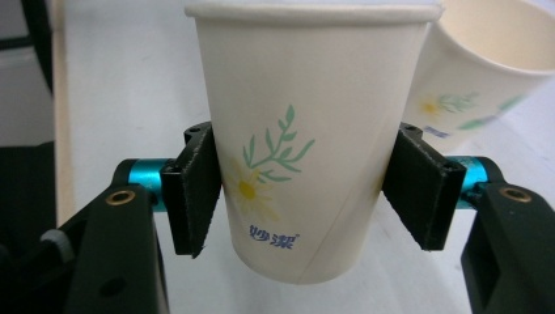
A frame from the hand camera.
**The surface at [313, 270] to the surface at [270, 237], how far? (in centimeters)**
Approximately 2.0 centimeters.

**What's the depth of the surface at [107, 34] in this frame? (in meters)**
Approximately 0.256 meters.

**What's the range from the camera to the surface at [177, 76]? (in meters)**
Approximately 0.230 meters.

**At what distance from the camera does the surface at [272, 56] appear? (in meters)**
Approximately 0.061 meters.

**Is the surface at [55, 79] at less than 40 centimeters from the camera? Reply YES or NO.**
YES.

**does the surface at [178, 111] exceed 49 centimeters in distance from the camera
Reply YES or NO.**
NO.

